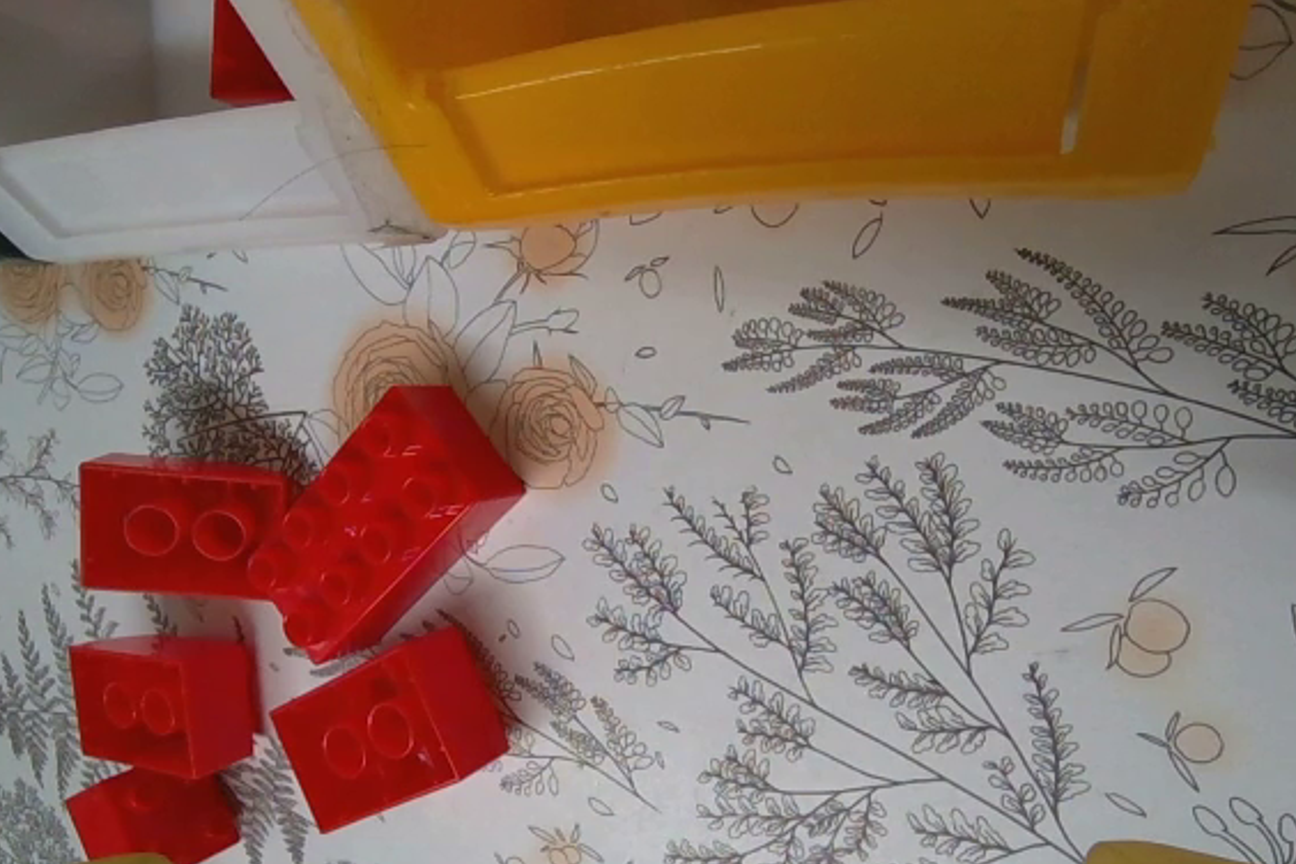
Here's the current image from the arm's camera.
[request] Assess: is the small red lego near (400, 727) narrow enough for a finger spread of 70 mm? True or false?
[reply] true
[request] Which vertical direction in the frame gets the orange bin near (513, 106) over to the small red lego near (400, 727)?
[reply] down
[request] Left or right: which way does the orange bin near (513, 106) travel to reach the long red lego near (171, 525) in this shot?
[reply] left
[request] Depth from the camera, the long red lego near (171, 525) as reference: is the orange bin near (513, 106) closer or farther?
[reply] closer
